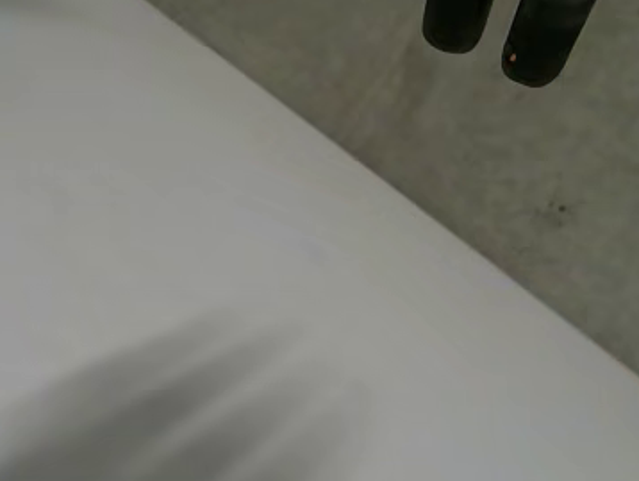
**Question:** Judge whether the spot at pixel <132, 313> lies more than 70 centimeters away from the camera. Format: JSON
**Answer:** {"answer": false}

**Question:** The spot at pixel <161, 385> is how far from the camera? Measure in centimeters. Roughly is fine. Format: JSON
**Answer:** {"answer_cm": 28}

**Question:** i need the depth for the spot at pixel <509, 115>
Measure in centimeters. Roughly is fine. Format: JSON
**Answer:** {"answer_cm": 66}

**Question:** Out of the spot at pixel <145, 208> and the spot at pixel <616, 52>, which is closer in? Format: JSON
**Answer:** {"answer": "spot at pixel <145, 208>"}

